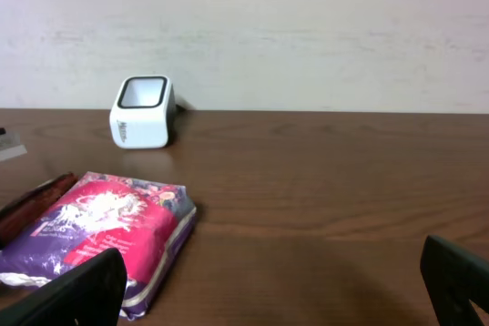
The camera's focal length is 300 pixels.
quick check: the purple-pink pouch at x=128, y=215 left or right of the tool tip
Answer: left
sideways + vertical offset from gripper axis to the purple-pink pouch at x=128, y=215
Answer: 122 mm left, then 81 mm down
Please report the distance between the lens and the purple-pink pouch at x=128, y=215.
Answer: 261 mm
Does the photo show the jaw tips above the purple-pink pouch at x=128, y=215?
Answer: no
